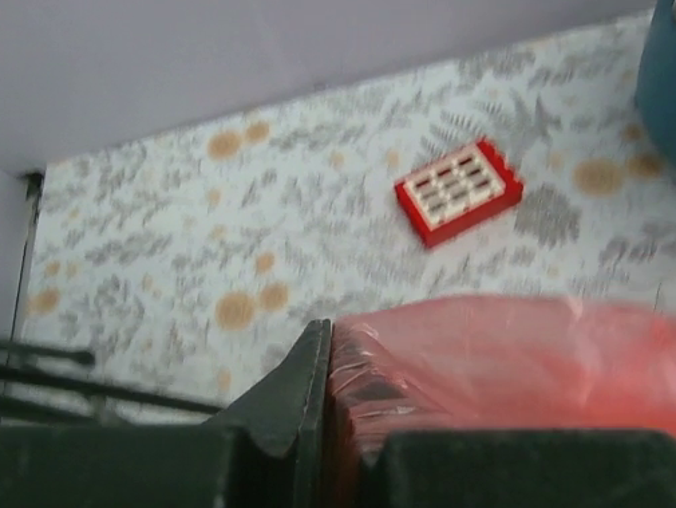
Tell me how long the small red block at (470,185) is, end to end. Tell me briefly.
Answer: Maybe 0.099 m.
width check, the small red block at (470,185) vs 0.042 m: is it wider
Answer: yes
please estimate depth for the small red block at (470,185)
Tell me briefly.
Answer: Around 0.465 m.
